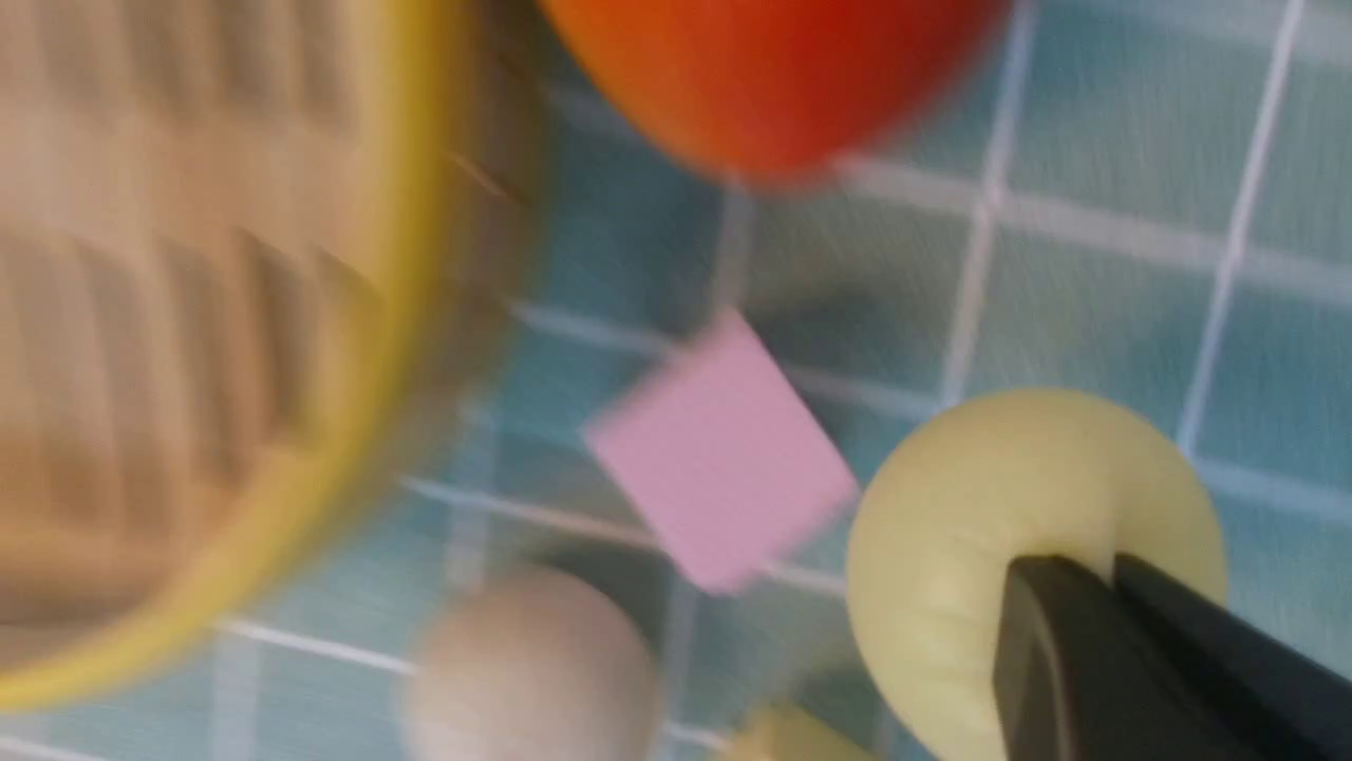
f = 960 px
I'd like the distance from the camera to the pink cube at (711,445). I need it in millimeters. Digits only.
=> 172
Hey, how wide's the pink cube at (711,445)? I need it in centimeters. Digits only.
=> 3.6
